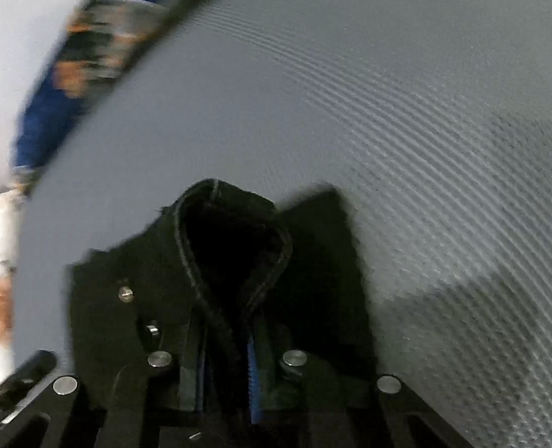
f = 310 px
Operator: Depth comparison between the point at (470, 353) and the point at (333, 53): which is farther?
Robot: point at (333, 53)
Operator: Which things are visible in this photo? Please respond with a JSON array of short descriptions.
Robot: ["dark folded fabric", "grey textured surface", "black gripper parts with metallic fasteners", "blurred blue and orange patterned area"]
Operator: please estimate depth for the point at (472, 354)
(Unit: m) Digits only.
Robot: 0.103
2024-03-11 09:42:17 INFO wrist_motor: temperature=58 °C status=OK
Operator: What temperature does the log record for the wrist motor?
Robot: 58 °C
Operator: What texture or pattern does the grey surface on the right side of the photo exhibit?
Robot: The grey surface has a fine, speckled, woven-looking texture.
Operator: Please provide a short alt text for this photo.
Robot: A close-up of dark, folded fabric on a grey surface, with parts of a black gripper visible at the bottom edge.
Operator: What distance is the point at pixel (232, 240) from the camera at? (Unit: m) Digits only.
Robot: 0.107
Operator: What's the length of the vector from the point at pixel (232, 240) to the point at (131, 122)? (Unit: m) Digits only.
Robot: 0.281
